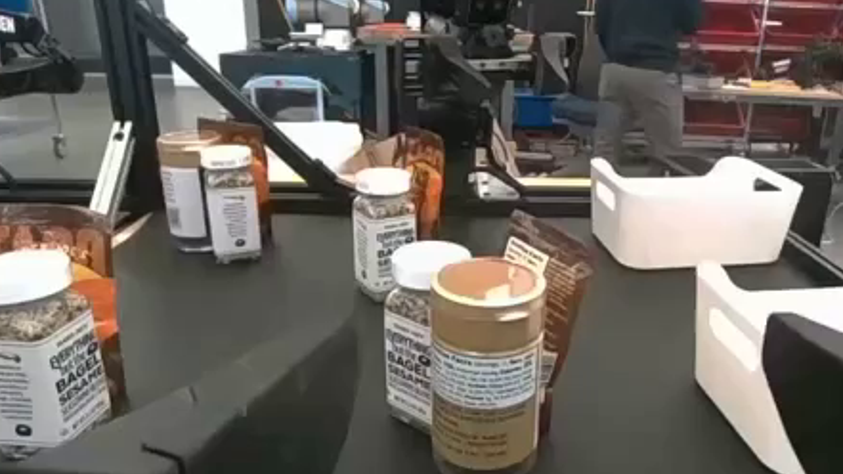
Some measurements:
- If a portrait-mode effect kept the foreground crisp and blurred the background, which of the white-lidded jar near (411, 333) or the white jar lid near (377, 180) would end up sharper? Return JSON.
- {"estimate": "the white-lidded jar"}
- Sweeping a ruler's edge top-to-bottom across the picture, which object does it meet first, the white-lidded jar or the white jar lid? Return JSON.
- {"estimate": "the white jar lid"}
- Suppose a laser rangefinder on the camera measures both. Which reflection returns sooner, the white-lidded jar or the white jar lid? Return JSON.
- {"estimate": "the white-lidded jar"}
- If the image is revealed gradually from the bottom up, which of the white jar lid or the white-lidded jar appears first? Return JSON.
- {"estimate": "the white-lidded jar"}
